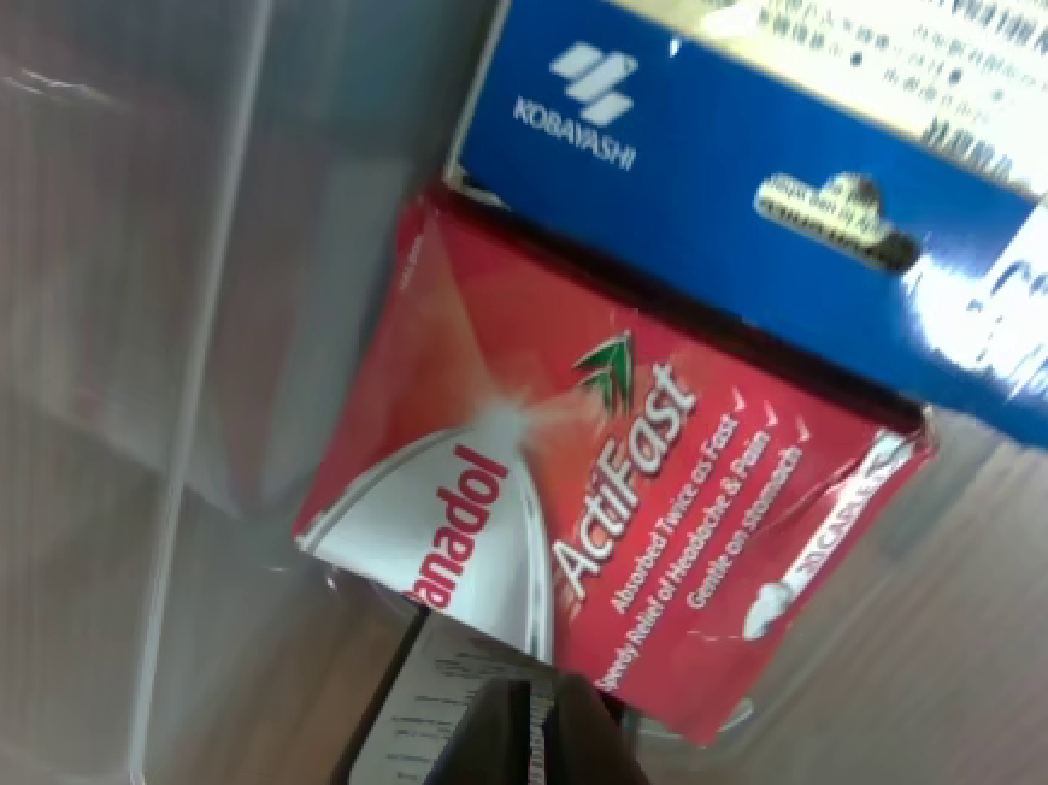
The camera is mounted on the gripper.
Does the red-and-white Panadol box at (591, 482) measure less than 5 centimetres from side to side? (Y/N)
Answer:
N.
